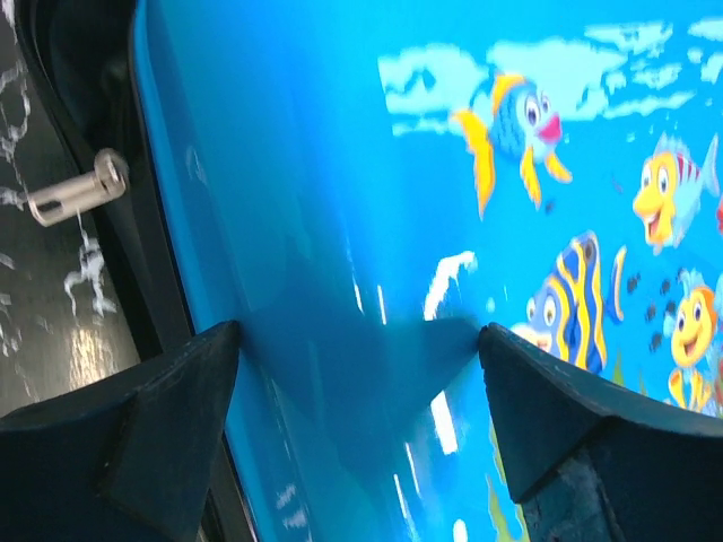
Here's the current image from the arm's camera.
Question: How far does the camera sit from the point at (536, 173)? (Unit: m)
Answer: Roughly 0.160 m.

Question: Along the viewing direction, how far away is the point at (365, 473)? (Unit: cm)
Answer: Roughly 13.9 cm.

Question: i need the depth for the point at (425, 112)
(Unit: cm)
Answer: Roughly 13.2 cm.

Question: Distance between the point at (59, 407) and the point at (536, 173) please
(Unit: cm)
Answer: Roughly 15.5 cm.

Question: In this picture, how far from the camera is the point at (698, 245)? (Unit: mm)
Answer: Roughly 228 mm.

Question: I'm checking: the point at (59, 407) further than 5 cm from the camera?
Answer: Yes.

